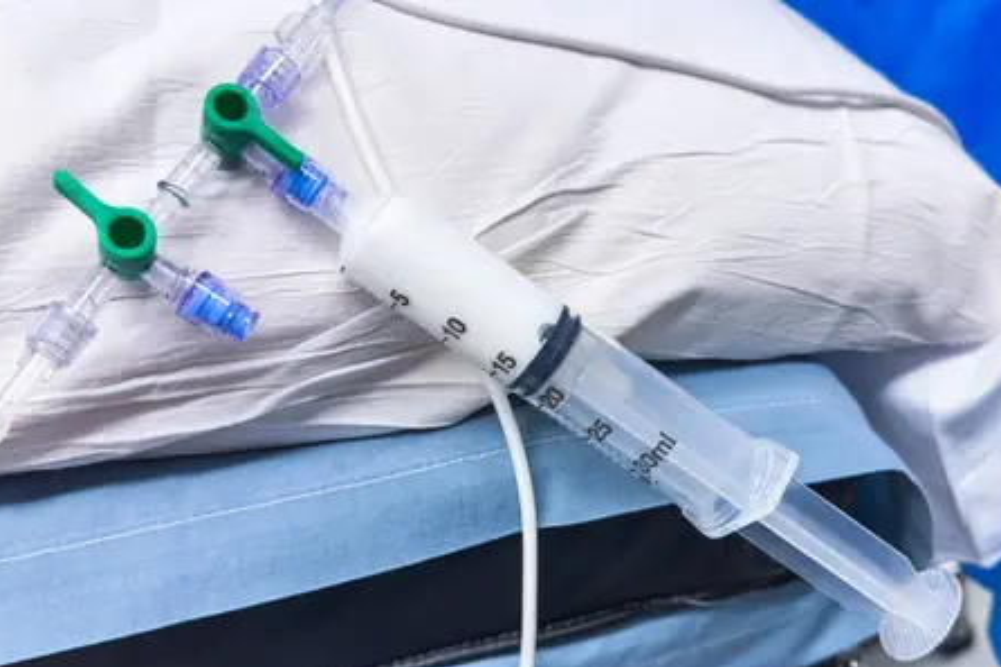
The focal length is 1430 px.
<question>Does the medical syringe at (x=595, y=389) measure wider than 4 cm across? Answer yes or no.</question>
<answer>no</answer>
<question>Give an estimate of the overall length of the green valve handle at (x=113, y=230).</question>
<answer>2.7 cm</answer>
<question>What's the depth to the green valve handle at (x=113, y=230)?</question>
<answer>28.6 cm</answer>
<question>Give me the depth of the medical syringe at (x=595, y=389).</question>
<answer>31.7 cm</answer>
